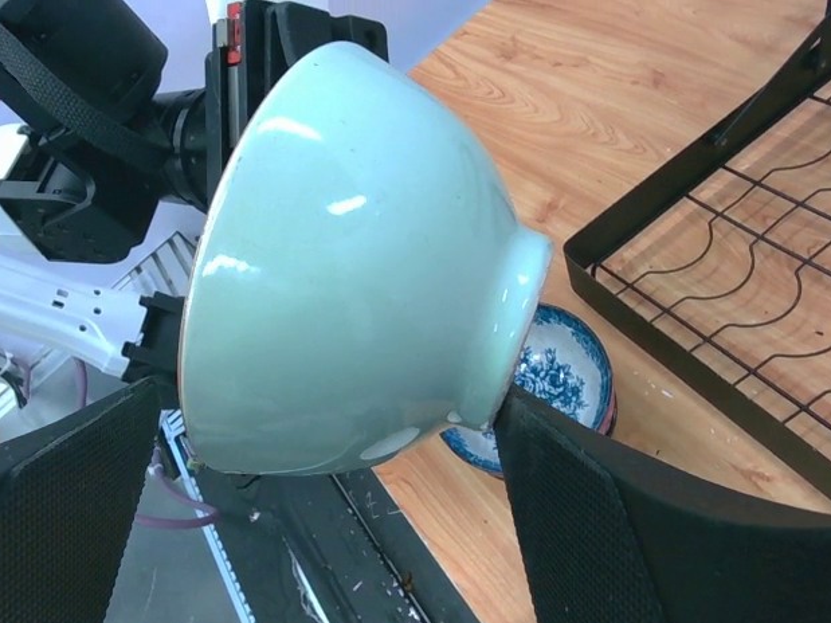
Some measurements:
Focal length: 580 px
is the gripper right of the blue flowered bowl located at (x=564, y=375)
True or false? Answer: false
please estimate depth for the blue flowered bowl located at (x=564, y=375)
Give it in inches. A rough figure will do. Answer: about 16 inches
